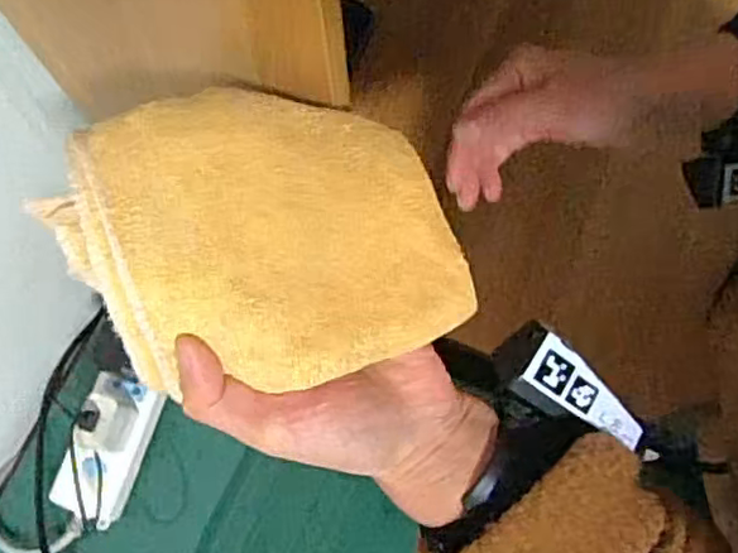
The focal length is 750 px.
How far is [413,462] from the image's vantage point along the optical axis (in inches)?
11.86

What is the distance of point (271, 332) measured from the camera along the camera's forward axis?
0.275 meters

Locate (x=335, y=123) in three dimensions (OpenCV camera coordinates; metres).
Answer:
(-0.014, -0.064, 0.311)

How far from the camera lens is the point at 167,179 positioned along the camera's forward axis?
273 millimetres

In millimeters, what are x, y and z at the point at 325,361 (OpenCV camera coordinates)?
(-16, 32, 279)

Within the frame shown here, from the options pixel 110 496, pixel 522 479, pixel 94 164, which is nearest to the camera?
pixel 94 164

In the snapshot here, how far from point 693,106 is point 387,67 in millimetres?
592

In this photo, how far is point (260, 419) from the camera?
0.278 m

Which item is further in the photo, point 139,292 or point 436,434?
point 436,434

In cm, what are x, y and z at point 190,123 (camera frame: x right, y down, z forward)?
(-6.8, -5.8, 28.4)

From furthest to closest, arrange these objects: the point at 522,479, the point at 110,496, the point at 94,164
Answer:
the point at 110,496
the point at 522,479
the point at 94,164

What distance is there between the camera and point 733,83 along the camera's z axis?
1.288 ft

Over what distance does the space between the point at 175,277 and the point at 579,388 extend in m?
0.174

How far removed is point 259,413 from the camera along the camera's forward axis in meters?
0.278

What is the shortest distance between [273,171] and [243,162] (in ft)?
0.040

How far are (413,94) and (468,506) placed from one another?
0.551 metres

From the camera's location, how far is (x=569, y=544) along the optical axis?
0.288m

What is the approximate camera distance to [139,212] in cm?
26.7

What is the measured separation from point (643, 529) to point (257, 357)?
16.5 cm

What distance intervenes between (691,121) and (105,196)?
31.5 cm

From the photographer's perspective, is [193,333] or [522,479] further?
[522,479]

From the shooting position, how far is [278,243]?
0.933ft

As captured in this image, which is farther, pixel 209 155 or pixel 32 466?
pixel 32 466
